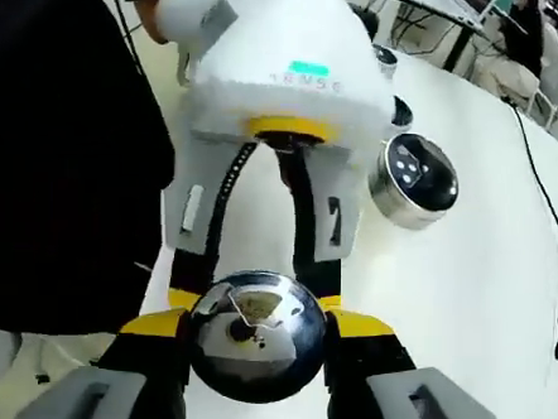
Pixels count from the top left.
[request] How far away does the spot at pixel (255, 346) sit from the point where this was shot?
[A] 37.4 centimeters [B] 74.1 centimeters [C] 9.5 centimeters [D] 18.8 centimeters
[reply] C
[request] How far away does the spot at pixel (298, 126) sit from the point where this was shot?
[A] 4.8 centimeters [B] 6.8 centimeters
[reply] B
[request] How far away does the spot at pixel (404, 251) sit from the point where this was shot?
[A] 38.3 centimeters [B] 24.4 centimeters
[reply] B
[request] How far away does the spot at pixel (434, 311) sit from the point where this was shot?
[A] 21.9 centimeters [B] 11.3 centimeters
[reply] A
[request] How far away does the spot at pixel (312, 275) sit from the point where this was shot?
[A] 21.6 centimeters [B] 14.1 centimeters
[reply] B
